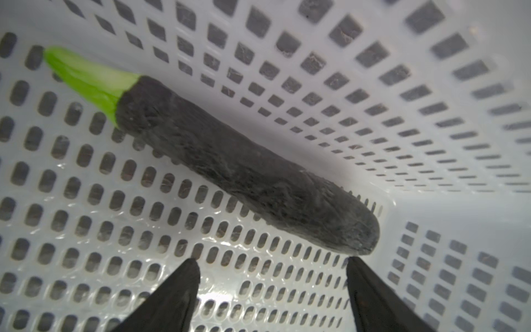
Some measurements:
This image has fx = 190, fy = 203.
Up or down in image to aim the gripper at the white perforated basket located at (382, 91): up
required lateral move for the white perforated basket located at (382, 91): right
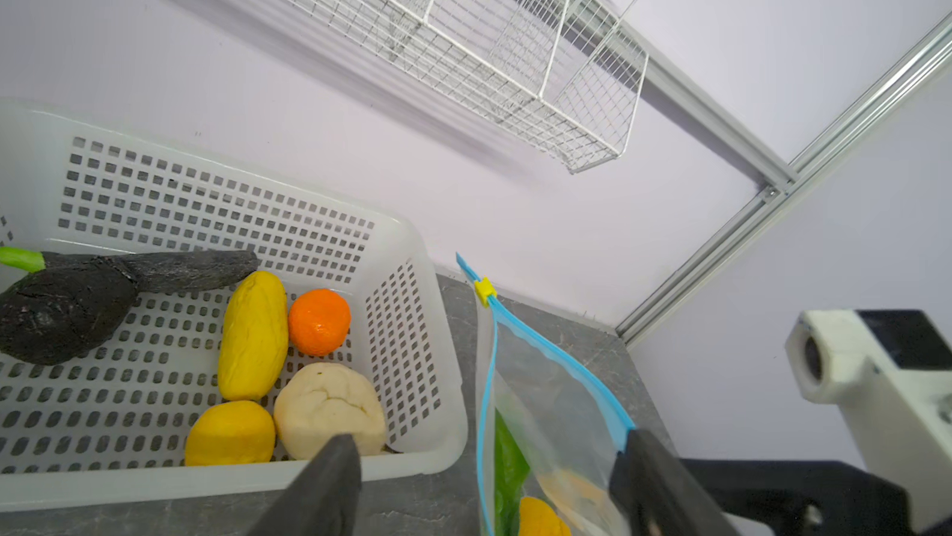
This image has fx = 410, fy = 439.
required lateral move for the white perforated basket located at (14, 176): left
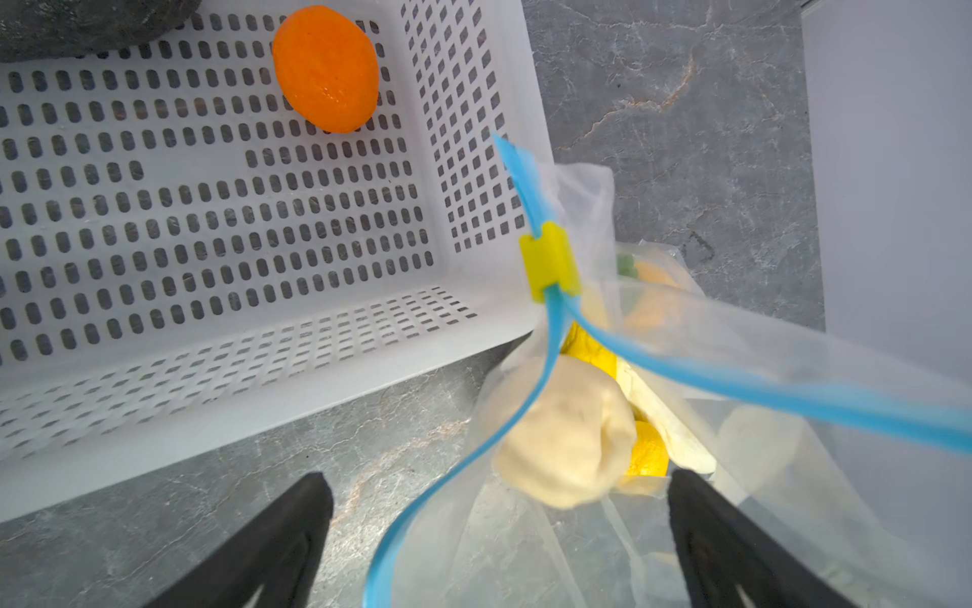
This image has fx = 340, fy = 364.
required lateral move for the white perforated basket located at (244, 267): left
